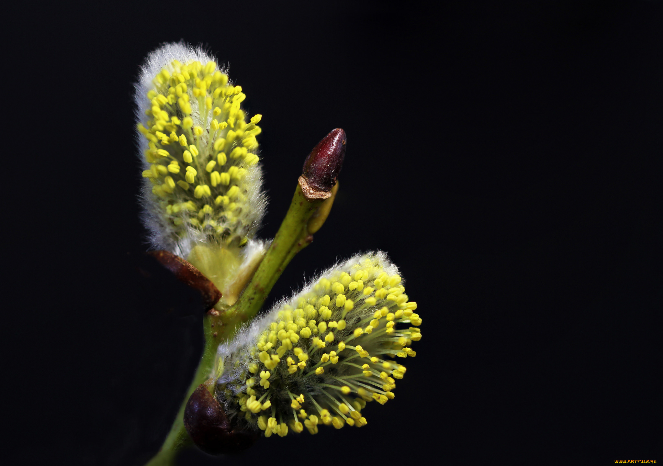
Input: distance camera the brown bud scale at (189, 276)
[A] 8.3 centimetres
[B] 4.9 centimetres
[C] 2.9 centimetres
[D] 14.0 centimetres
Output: [A]
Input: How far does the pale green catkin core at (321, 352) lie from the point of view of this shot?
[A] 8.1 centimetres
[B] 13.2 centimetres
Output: [A]
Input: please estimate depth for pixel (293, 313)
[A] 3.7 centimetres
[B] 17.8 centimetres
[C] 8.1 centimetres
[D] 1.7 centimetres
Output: [C]
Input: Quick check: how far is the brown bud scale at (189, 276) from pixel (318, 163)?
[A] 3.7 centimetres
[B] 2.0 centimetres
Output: [B]
